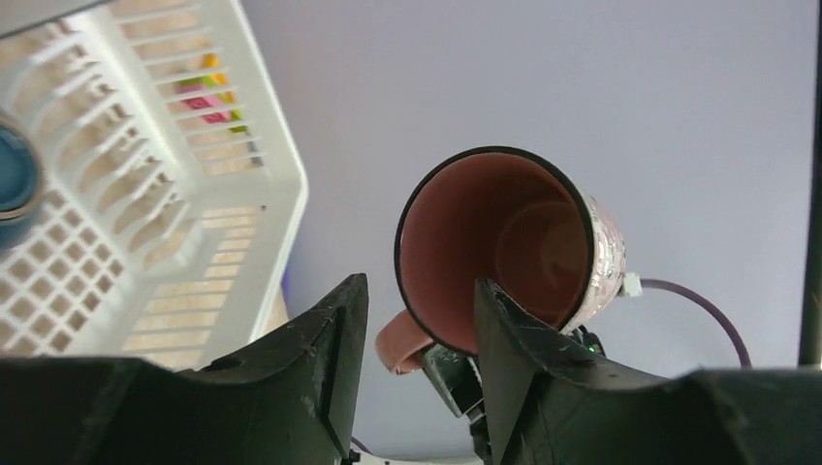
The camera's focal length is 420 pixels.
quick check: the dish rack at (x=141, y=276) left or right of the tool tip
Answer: left
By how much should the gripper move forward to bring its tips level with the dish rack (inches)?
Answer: 6.0 in
